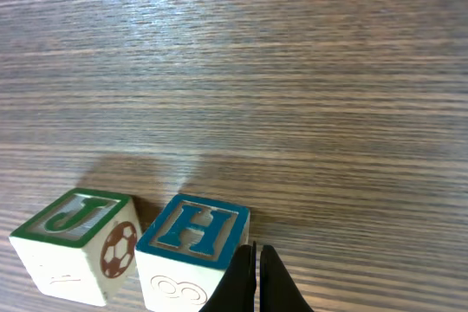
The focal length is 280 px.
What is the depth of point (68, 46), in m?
0.090
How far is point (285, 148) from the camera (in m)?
0.091
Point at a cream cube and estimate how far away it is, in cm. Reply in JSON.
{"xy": [74, 243], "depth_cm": 9.4}
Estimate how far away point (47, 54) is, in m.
0.093
